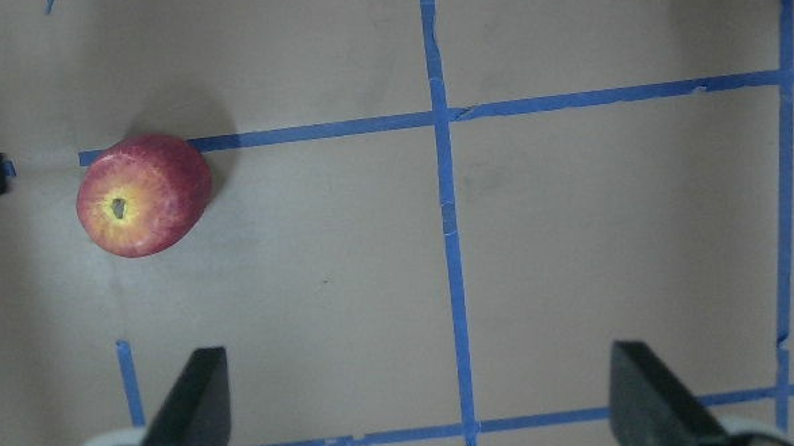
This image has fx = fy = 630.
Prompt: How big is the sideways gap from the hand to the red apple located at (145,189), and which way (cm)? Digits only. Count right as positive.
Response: -14.4

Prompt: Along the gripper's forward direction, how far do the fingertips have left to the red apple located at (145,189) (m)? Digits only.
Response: 0.210

